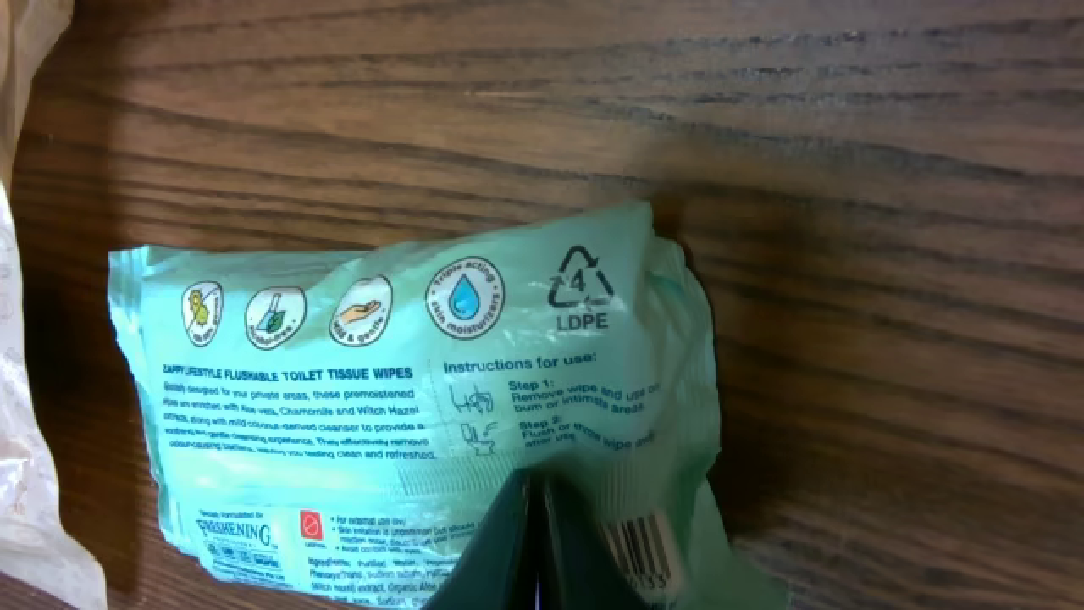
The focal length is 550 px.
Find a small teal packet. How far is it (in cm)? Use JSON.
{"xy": [363, 378], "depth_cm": 8.9}
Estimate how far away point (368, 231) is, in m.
0.12
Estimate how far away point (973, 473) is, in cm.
8.9
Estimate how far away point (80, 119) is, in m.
0.13
